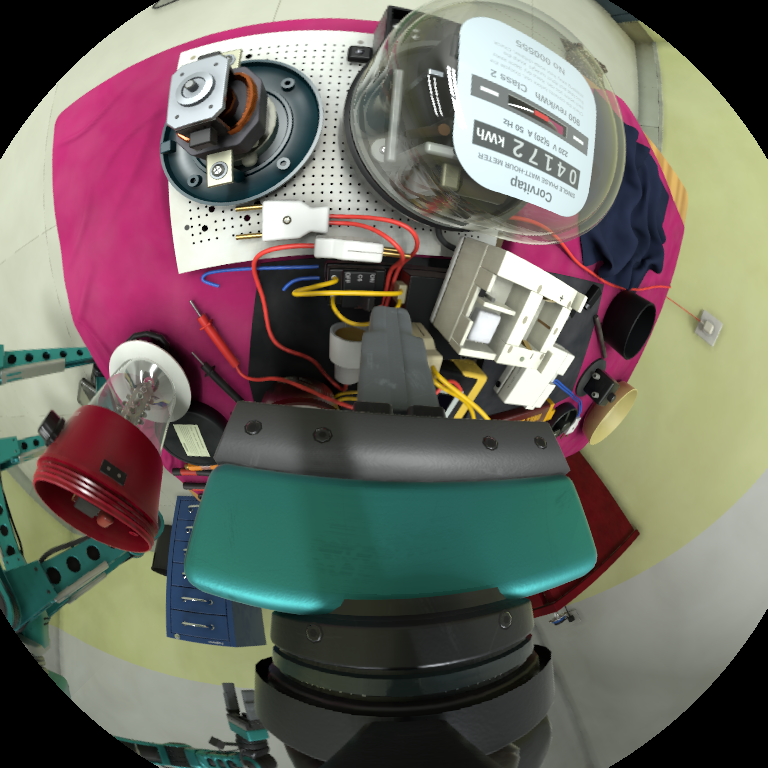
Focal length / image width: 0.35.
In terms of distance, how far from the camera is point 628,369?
407 mm

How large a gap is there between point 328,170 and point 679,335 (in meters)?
1.05

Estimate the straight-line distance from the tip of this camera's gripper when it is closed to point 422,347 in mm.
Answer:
43

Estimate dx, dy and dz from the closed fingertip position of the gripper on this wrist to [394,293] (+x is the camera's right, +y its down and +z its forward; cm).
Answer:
(0.5, -2.7, 1.5)

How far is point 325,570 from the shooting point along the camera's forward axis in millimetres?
39

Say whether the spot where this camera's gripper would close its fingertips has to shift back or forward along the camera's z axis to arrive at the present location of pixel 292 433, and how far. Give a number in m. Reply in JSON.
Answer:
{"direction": "back", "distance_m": 0.089}

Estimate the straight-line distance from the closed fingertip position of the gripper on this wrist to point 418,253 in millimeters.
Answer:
76

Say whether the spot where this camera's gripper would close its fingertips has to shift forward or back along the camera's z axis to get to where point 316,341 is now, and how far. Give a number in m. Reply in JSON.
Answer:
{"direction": "forward", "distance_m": 0.073}

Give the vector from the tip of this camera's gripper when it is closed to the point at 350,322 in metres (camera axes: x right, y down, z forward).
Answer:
(-0.024, -0.009, 0.024)

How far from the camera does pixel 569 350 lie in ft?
0.99

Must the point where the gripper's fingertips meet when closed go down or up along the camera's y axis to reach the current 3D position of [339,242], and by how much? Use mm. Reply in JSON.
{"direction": "up", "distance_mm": 53}

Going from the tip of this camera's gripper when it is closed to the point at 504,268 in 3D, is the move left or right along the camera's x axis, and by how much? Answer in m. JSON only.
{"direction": "right", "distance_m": 0.062}

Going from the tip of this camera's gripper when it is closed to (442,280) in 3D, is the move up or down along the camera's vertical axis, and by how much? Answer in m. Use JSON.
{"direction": "up", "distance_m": 0.041}

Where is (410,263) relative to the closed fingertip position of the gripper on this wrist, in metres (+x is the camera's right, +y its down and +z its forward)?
(0.019, -0.066, 0.051)

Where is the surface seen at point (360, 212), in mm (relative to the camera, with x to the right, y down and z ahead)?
(-16, -114, 153)

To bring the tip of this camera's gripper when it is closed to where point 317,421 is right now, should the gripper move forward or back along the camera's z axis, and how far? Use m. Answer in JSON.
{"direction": "back", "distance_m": 0.085}

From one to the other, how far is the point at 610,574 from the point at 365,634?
1.39 meters

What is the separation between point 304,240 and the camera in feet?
0.51

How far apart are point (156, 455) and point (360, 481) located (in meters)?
0.16

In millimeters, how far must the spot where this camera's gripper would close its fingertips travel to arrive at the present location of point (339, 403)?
80
